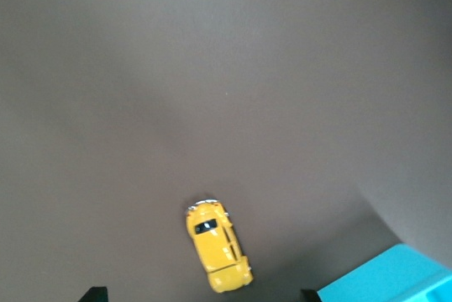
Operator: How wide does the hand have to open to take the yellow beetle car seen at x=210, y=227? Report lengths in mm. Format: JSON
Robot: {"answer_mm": 45}
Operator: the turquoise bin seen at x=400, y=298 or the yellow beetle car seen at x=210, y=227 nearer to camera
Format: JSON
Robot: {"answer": "turquoise bin"}
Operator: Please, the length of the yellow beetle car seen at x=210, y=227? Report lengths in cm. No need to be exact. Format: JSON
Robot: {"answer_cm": 11}
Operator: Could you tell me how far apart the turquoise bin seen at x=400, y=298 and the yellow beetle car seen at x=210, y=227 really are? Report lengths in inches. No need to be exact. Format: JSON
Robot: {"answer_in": 7}
